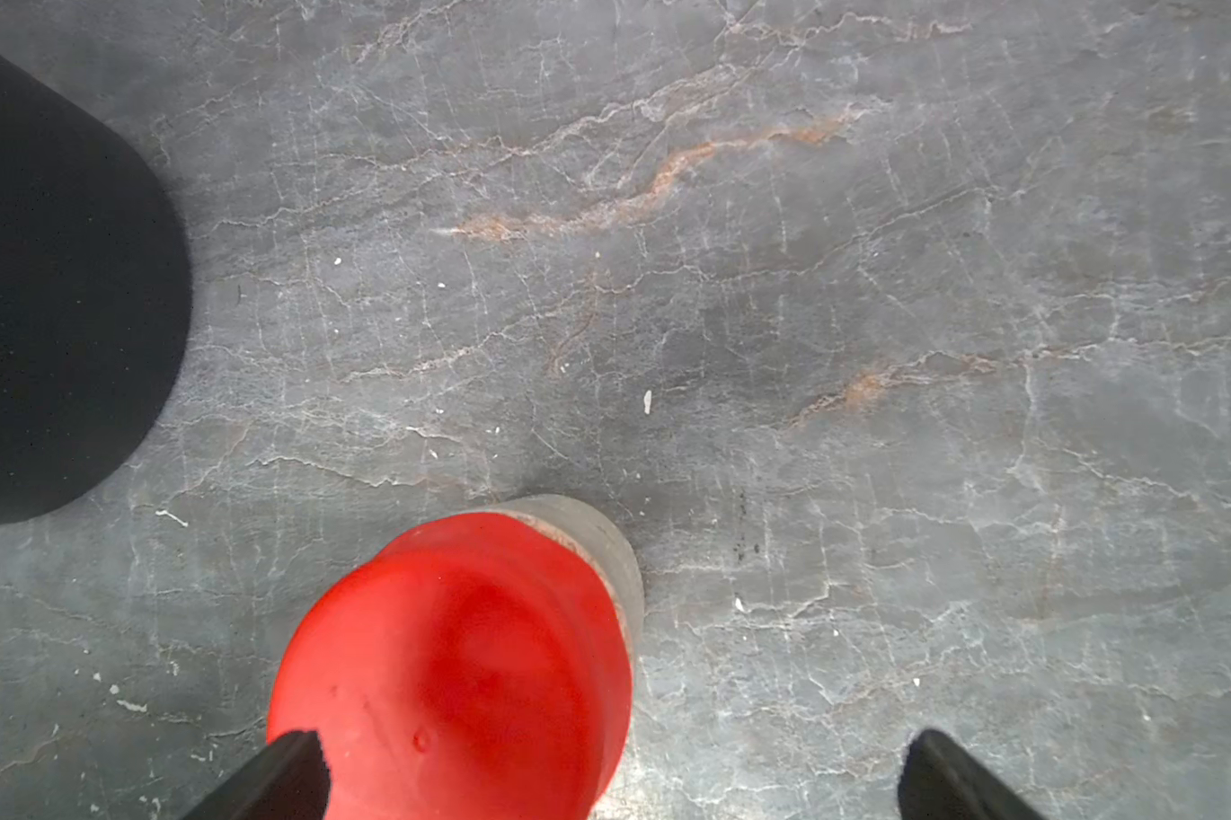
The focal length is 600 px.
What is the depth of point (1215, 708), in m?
0.219
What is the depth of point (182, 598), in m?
0.253
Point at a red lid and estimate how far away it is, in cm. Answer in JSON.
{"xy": [456, 669], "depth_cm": 11.1}
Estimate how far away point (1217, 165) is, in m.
0.233
